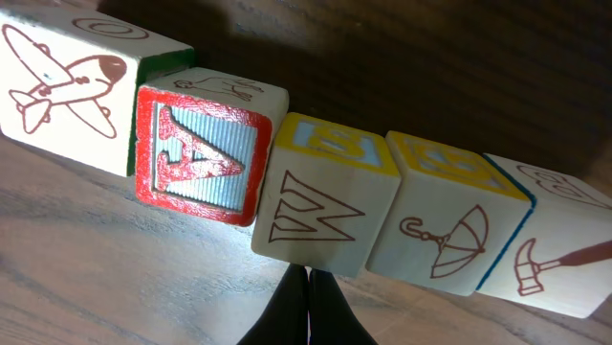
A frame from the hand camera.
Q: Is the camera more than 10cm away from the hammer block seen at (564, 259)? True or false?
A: False
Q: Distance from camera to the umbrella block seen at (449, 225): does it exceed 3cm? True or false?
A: True
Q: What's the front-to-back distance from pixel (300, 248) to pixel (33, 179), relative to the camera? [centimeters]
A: 3.8cm
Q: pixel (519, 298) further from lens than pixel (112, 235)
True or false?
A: False
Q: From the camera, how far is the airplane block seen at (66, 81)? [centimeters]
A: 6.3cm
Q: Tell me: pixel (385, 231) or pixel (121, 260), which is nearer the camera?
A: Pixel (385, 231)
